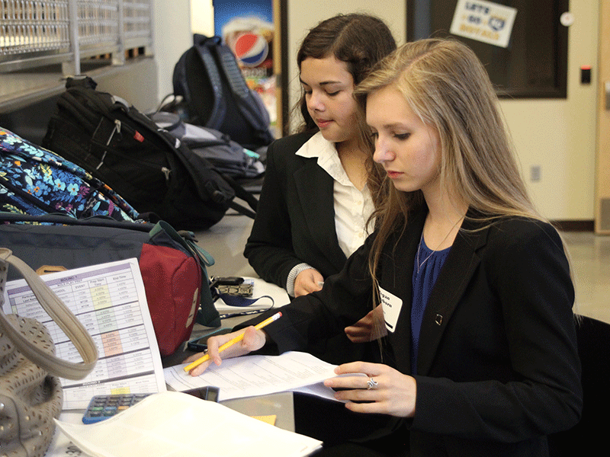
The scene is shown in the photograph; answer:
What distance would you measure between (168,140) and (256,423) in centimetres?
132

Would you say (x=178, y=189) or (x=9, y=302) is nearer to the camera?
(x=9, y=302)

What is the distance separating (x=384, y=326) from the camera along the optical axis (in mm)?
1382

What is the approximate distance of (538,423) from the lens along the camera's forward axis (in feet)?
3.28

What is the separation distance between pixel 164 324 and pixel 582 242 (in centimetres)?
446

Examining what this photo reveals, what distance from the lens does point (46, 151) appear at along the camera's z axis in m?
1.62

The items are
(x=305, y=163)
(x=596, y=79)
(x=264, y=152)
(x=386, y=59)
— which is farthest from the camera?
(x=596, y=79)

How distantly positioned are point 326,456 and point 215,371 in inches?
14.4

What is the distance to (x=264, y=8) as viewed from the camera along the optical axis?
222 inches

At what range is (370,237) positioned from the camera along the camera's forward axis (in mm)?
1357

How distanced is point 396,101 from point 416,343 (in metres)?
0.42

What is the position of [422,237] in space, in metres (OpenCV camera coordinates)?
(0.22, 0.02, 1.25)

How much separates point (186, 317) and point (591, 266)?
12.3 feet

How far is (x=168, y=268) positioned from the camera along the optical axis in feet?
3.83

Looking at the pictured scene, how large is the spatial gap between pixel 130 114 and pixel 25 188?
2.03 feet

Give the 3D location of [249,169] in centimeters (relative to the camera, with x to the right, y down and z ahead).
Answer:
(-23, -24, 279)

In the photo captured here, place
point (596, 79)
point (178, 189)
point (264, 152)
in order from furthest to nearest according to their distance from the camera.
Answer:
point (596, 79) → point (264, 152) → point (178, 189)

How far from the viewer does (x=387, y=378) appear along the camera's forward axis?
1006mm

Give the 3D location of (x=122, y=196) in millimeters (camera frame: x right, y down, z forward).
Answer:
(-549, -95, 2022)

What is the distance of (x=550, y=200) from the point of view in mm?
5249

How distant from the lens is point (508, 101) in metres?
5.14

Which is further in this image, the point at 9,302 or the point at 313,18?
the point at 313,18

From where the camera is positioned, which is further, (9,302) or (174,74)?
(174,74)
